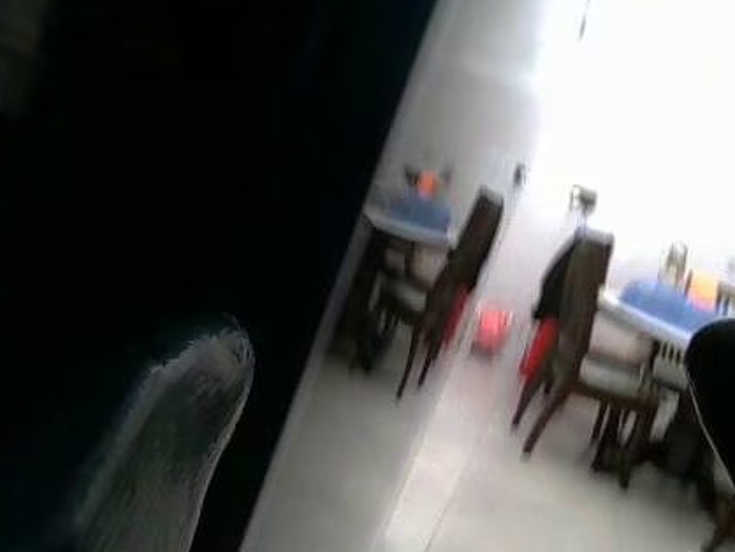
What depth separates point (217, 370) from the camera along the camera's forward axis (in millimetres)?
84

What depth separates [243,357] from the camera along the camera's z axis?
102 millimetres

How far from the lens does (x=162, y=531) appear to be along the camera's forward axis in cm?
7.9

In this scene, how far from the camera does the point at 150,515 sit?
75mm

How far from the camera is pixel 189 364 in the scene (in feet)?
0.25

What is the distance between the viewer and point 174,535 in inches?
3.31

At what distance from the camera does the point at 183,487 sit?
8.6 cm

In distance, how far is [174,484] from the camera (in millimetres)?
82
